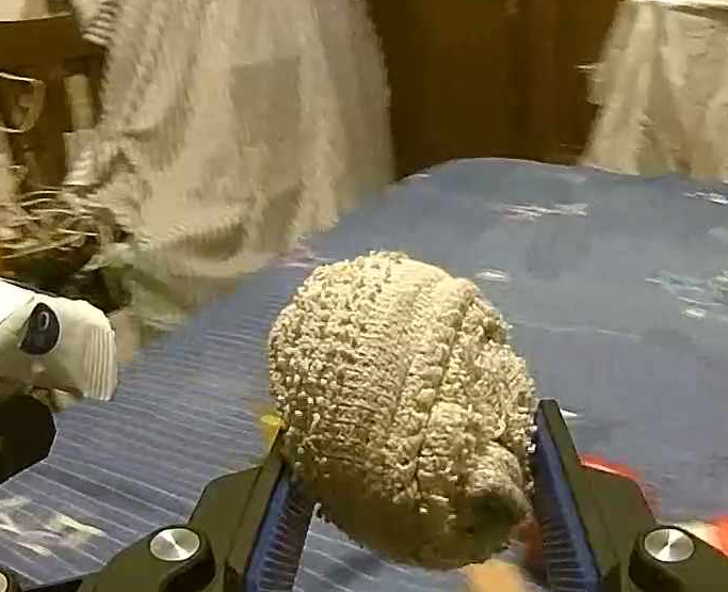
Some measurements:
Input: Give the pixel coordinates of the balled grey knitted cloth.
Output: x=401, y=410
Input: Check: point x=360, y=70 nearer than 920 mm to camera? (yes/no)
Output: no
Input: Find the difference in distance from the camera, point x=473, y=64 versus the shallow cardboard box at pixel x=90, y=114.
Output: not in this picture
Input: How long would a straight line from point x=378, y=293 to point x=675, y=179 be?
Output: ~1246 mm
